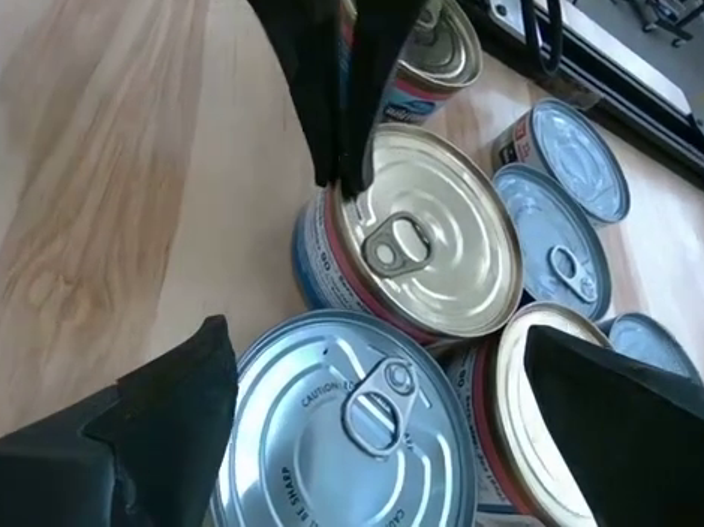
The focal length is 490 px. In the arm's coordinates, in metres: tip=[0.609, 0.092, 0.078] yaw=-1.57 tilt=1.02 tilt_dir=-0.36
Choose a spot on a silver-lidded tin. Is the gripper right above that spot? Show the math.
Silver-lidded tin: pixel (363, 415)
Spot straight below the gripper: (313, 391)
Gap right in the image ~ 0.017 m
Gap up in the image ~ -0.004 m
Image right, in the arm's axes = (cos(yaw), sin(yaw)) = (cos(-1.57), sin(-1.57)) = (0.001, -1.000)
Image up, in the arm's axes = (-sin(yaw), cos(yaw)) = (1.000, 0.001)
Move = gap right * image right + gap up * image up = 0.017 * (0.001, -1.000) + (-0.004) * (1.000, 0.001) = (-0.004, -0.017) m
New position = tip + move = (0.609, 0.092) + (-0.004, -0.017) = (0.605, 0.075) m
Length of the move = sqrt((-0.004)**2 + (-0.017)**2) = 0.017 m
Lined up (within 0.02 m)? 0.017 < 0.02, so yes
